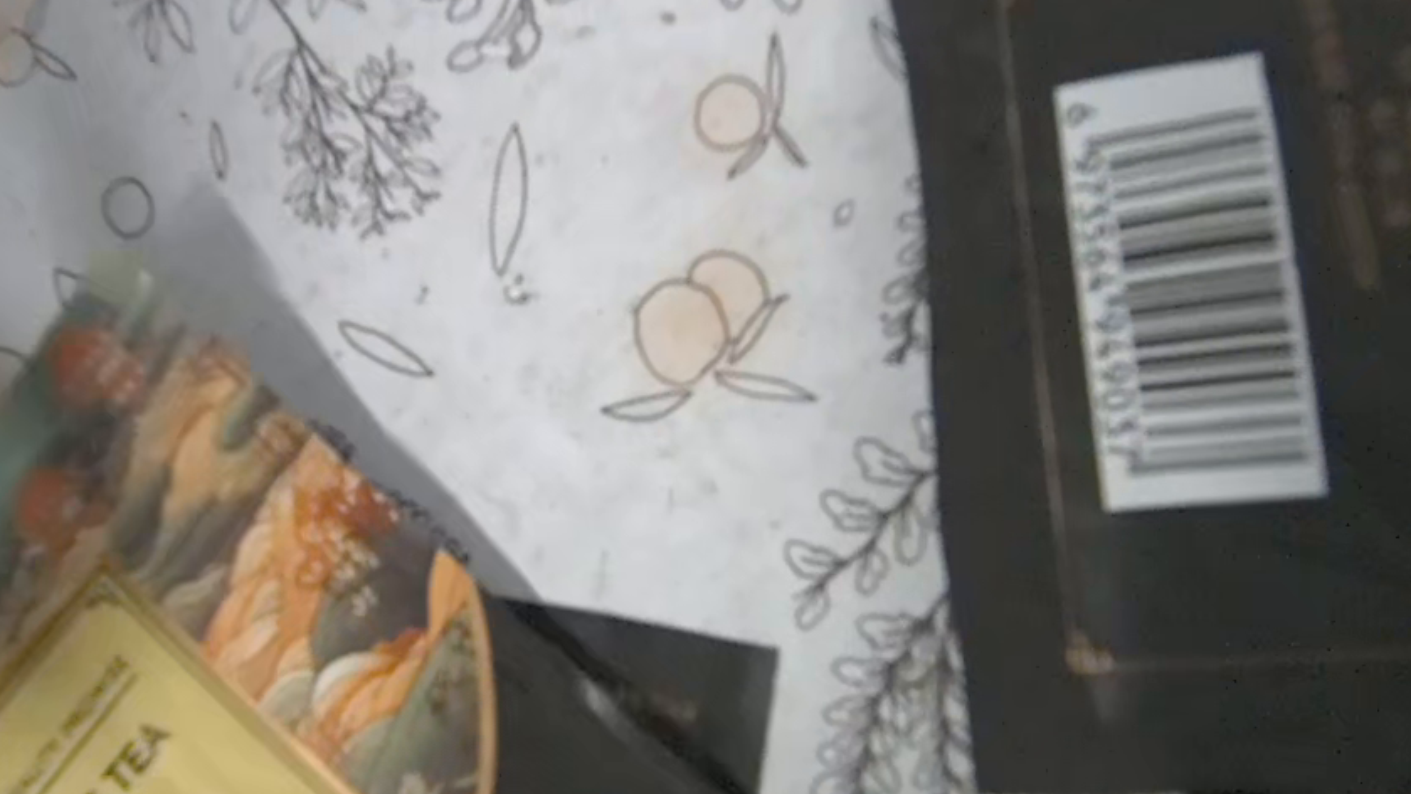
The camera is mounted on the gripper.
Input: If the centre marker had to be moved to sit on the barcode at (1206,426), should the marker go right or left? Answer in JSON.
Output: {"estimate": "right"}
Input: If this photo were rotated 180 degrees, would the barcode end up left of centre? Answer in JSON.
Output: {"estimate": "yes"}
